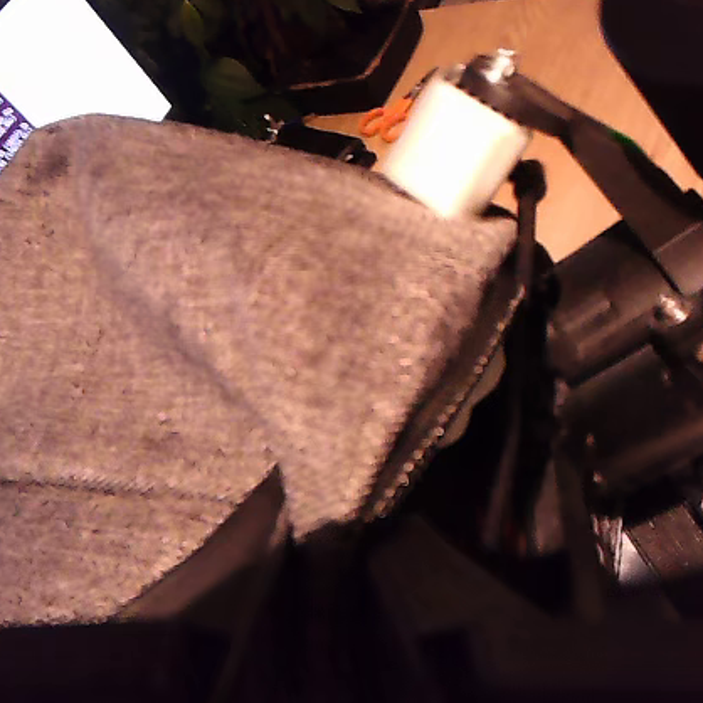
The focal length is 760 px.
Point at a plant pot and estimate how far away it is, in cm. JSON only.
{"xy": [348, 78], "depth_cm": 69.2}
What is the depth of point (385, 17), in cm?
72.5
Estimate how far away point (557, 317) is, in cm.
18.9
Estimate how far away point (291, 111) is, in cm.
73.3
